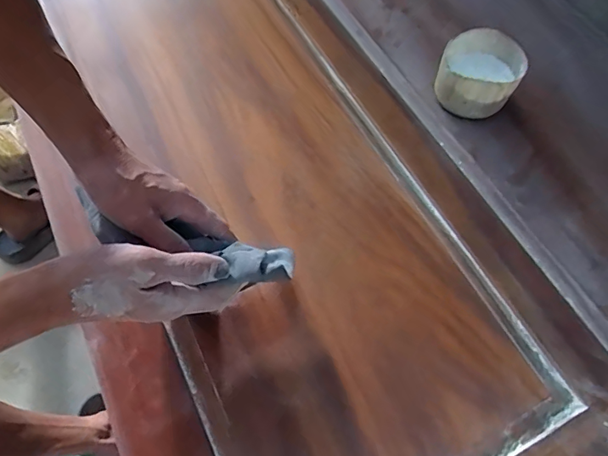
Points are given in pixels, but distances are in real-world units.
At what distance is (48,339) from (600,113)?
3.351ft

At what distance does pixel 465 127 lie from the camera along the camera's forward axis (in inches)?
22.27

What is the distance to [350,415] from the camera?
41.6 cm

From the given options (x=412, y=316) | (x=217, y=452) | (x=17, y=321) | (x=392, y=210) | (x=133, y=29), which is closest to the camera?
(x=17, y=321)

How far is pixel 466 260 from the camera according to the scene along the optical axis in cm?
48.3

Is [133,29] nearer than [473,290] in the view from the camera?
No

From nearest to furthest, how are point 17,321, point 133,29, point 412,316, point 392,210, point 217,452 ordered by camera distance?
point 17,321
point 217,452
point 412,316
point 392,210
point 133,29

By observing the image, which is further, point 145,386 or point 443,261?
point 443,261

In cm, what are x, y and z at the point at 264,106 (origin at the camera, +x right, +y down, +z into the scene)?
(-5.3, -16.5, 57.7)

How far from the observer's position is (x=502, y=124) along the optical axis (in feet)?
1.842

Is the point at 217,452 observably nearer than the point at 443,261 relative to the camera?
Yes

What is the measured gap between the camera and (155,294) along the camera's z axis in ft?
1.004

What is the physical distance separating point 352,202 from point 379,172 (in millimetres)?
54

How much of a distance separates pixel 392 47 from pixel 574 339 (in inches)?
18.01

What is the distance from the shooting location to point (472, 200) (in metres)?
0.520

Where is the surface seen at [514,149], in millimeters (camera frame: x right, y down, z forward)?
(266, -99, 541)

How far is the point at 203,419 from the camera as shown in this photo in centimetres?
42.1

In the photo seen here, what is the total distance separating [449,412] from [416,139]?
1.070ft

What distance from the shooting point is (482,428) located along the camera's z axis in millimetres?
408

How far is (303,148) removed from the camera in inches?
21.80

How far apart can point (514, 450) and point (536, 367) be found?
8.5 cm

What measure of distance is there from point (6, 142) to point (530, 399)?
3.401 feet

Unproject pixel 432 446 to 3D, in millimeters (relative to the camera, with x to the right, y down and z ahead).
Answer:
(121, 206, 402)
